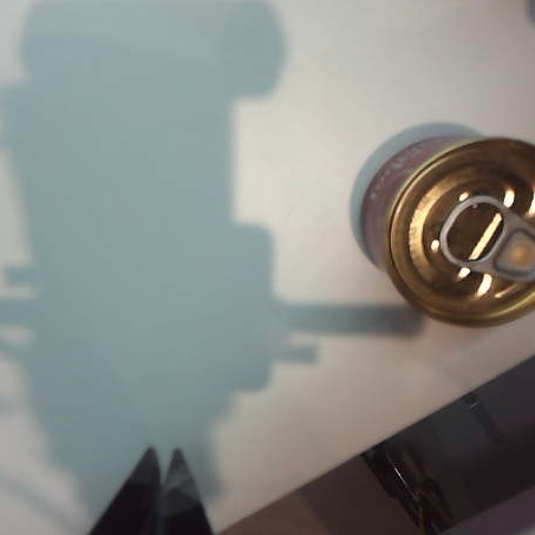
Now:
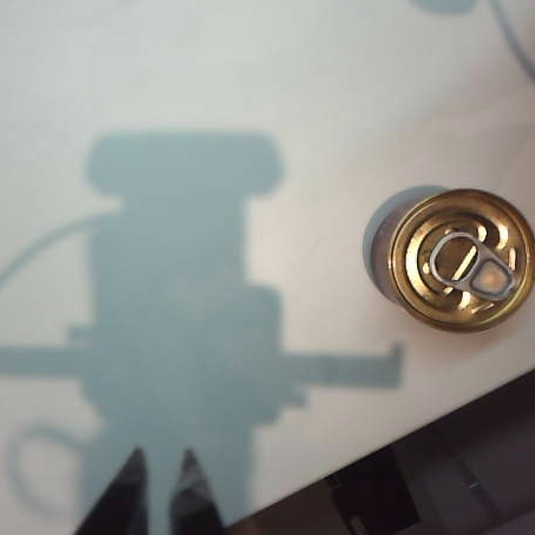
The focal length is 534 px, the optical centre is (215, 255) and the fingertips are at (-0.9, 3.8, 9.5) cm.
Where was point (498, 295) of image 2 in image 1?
[530, 274]
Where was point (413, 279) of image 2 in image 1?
[418, 260]
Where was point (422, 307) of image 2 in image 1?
[428, 296]
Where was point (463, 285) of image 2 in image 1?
[484, 265]
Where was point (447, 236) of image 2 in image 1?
[464, 203]
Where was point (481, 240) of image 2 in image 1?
[507, 205]
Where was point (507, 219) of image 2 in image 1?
out of view
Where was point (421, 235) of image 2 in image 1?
[429, 202]
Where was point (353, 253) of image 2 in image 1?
[339, 216]
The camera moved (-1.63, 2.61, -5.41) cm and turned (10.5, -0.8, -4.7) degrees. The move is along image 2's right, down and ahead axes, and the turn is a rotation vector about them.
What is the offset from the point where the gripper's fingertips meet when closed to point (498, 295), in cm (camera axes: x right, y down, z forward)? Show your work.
Same point in image 1: (530, 274)
Lens distortion: small
Without the rotation = (530, 274) rotated by (-10.5, 0.8, 4.7) degrees = (542, 402)
Disparity in y = 402 - 295 = 107 px
Pixels from centre = 402 - 255 = 147 px
Depth = (focal length · move down - pixels from centre · move ahead) / disparity = (534 · 2.61 - 147 · (-5.41)) / 107 = (1393.74 - (-795.27)) / 107 = 2189.01 / 107 = 20.5 cm
Right of the camera = (x - centre x) · depth / focal length = (498 - 215) · 20.5 / 534 = 10.9 cm
Down from the camera = (y - centre y) · depth / focal length = (295 - 255) · 20.5 / 534 = 1.5 cm
From the fingertips = (right, down, depth) - fingertips = (10.9, 1.5, 20.5) - (-0.9, 3.8, 9.5) = (11.8, -2.3, 11.0) cm
Would closing now pinch that exact spot? no
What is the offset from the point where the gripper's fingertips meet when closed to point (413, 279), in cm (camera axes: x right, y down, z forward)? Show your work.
Same point in image 1: (418, 260)
Lens distortion: small
Without the rotation = (418, 260) rotated by (-10.5, 0.8, 4.7) degrees = (426, 377)
Disparity in y = 377 - 279 = 98 px
Pixels from centre = 377 - 255 = 122 px
Depth = (focal length · move down - pixels from centre · move ahead) / disparity = (534 · 2.61 - 122 · (-5.41)) / 98 = (1393.74 - (-660.02)) / 98 = 2053.76 / 98 = 21.0 cm
Right of the camera = (x - centre x) · depth / focal length = (413 - 215) · 21.0 / 534 = 7.8 cm
Down from the camera = (y - centre y) · depth / focal length = (279 - 255) · 21.0 / 534 = 0.9 cm
From the fingertips = (right, down, depth) - fingertips = (7.8, 0.9, 21.0) - (-0.9, 3.8, 9.5) = (8.7, -2.9, 11.5) cm
Would closing now pinch that exact spot? no
